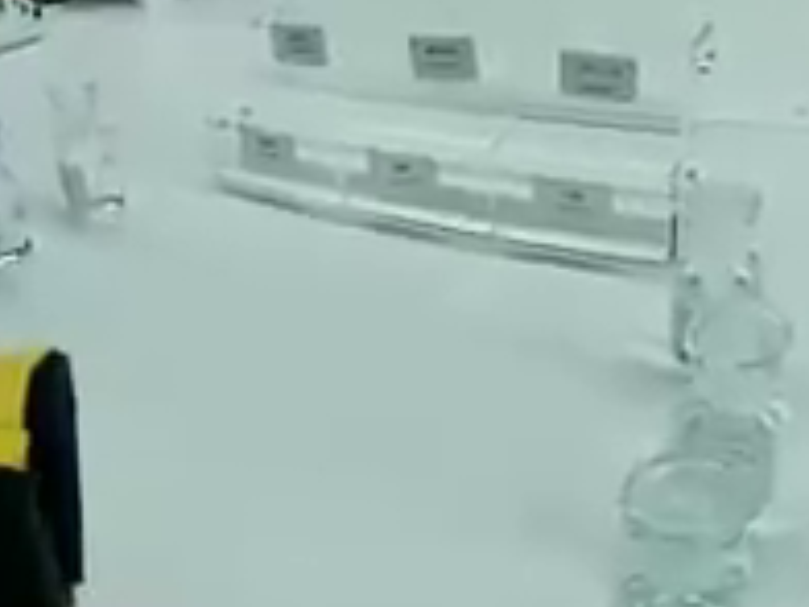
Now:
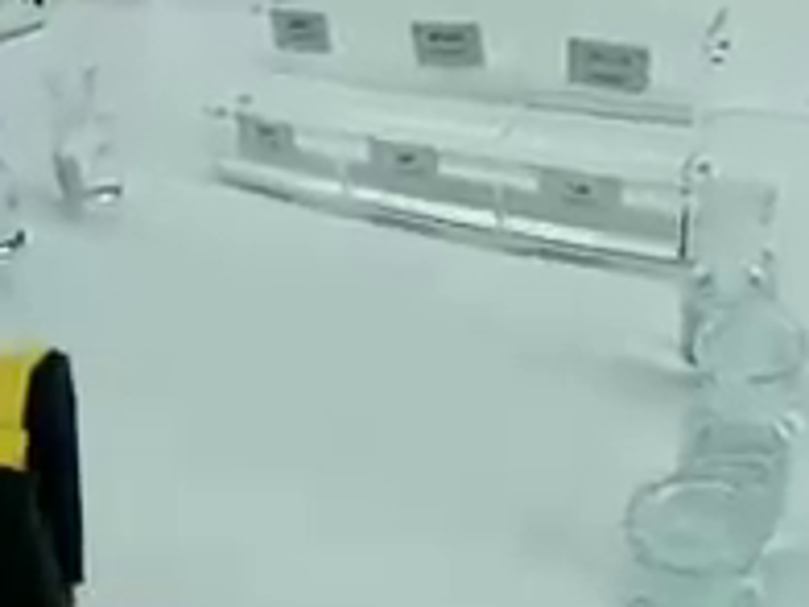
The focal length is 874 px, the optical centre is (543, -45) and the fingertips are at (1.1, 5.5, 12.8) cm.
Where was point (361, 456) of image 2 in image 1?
[364, 451]
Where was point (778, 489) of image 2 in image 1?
[765, 473]
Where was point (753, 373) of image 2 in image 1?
[740, 359]
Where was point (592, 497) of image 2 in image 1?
[587, 482]
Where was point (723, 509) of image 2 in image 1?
[712, 486]
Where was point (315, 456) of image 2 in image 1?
[319, 452]
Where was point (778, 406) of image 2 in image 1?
[763, 396]
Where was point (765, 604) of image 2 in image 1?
[754, 583]
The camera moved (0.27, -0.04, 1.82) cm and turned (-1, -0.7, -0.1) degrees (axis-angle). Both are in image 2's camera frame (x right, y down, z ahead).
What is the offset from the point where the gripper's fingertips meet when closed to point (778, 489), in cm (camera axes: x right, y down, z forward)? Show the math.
Same point in image 1: (765, 473)
Lens distortion: too large to triangulate
Depth: about 25.8 cm
Right of the camera: about 8.2 cm
Down from the camera: about 18.8 cm
From the fingertips = (right, down, depth) - fingertips = (8.2, 18.8, 25.8) - (1.1, 5.5, 12.8) = (7.1, 13.3, 13.0) cm
Would the fingertips close on that exact spot? no
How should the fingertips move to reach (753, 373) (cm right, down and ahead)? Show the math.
Same point in image 1: (740, 359)
Lens distortion: large, but it has little effect on this depth
With the camera's turn undone = (740, 359) rotated by (1, 0.7, 0.1) degrees = (749, 342)
Shift in y = 342 - 373 = -31 px
Pixels from centre = 342 - (-45) = 387 px
Depth = (focal length * move down - pixels from centre * move ahead) / shift = (874 * (-0.04) - 387 * 1.82) / (-31) = (-34.96 - 704.34) / (-31) = -739.3 / (-31) = 23.8 cm
Right of the camera: about 6.4 cm
Down from the camera: about 12.7 cm
From the fingertips = (right, down, depth) - fingertips = (6.4, 12.7, 23.8) - (1.1, 5.5, 12.8) = (5.3, 7.2, 11.0) cm
Would the fingertips close on that exact spot? no
